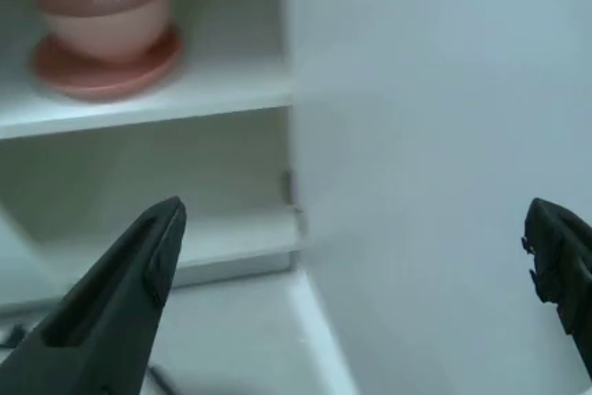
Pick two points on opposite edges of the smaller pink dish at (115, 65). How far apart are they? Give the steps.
Actual size ≈ 15.1 cm
Edges: (35, 72), (176, 60)
Apparent size = √((176 − 35)² + (72 − 60)²) = 142 px
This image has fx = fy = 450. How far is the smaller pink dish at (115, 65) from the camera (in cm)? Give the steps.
Distance = focal length × actual size / apparent size = 450 × 15.1 / 142 = 47.9 cm
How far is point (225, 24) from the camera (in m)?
0.572
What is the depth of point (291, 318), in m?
0.783
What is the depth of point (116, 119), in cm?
48.7
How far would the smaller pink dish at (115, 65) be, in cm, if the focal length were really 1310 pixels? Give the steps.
Distance = focal length × actual size / apparent size = 1310 × 15.1 / 142 = 139.3 cm
